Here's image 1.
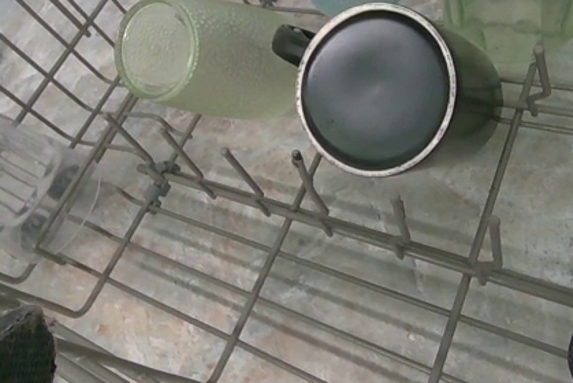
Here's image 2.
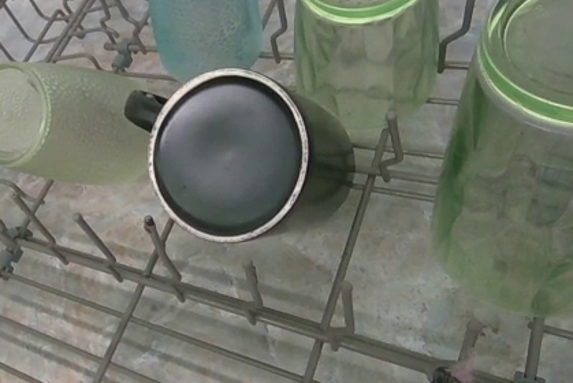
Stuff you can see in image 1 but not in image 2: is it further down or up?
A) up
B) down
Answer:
B
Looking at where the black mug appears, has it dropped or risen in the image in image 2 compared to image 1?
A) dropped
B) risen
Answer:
A
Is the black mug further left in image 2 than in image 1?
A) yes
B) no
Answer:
A
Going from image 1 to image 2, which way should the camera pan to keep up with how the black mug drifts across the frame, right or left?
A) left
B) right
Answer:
A
